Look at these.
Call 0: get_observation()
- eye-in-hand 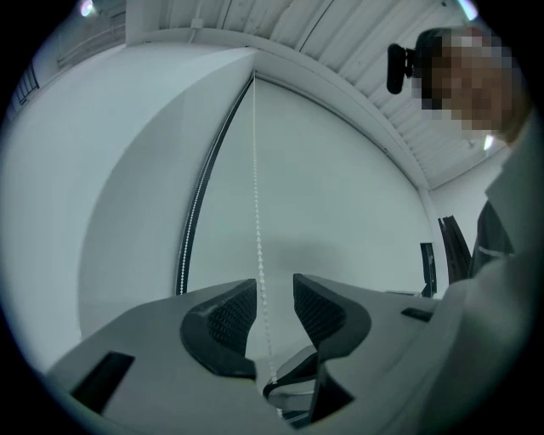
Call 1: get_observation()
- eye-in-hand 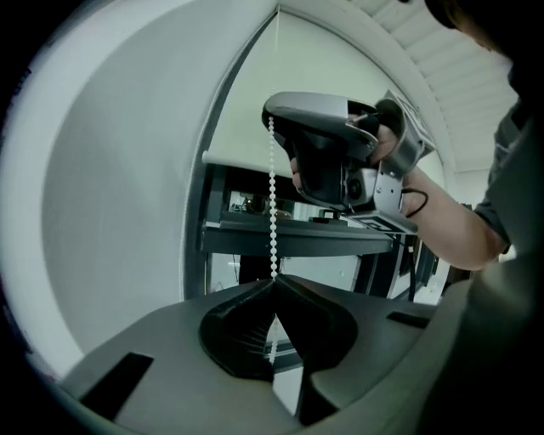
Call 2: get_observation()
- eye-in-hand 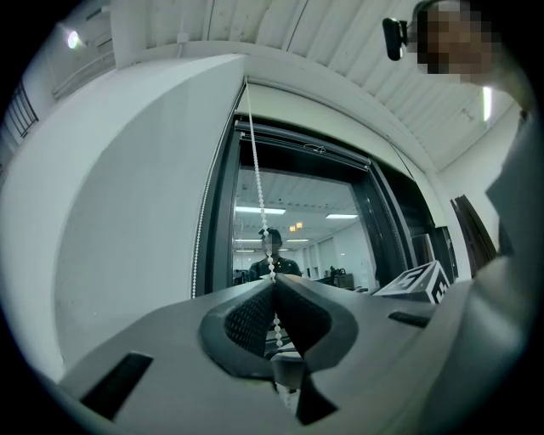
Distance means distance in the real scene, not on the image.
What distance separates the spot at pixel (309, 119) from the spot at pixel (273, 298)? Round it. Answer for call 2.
Around 31 inches, point to point.
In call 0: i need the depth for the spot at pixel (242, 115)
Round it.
I'd estimate 17 inches.
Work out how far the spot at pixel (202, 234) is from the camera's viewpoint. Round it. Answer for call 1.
I'd say 11 inches.
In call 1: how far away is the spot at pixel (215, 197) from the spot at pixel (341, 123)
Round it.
Roughly 11 inches in a straight line.
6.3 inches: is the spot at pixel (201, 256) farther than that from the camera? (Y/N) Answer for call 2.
Y
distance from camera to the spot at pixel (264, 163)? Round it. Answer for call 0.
It's about 15 inches away.
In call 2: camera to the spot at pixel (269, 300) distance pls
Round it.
Looks like 4 inches.
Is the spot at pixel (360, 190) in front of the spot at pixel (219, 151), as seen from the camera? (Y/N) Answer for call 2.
N
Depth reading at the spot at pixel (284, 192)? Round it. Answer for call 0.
The spot at pixel (284, 192) sits about 14 inches away.
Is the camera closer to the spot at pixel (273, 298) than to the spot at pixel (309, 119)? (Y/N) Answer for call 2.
Y
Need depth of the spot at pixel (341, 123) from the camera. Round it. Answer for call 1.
It's about 4 inches away.
